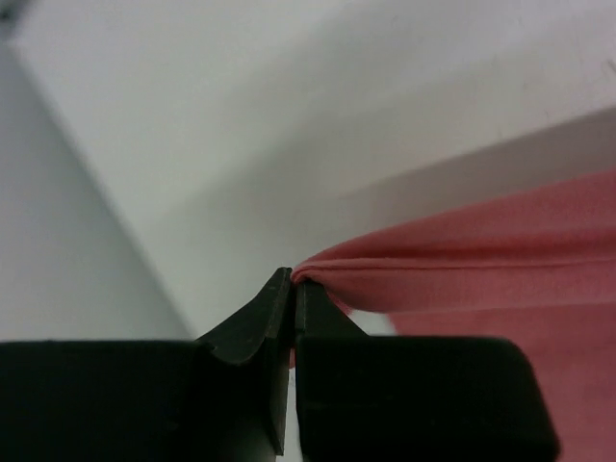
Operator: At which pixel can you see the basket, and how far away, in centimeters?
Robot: Not found.
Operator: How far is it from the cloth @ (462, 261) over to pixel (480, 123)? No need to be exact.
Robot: Around 6 cm.
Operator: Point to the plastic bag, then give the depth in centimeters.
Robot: Not found.
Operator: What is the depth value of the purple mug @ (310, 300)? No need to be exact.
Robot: Not found.
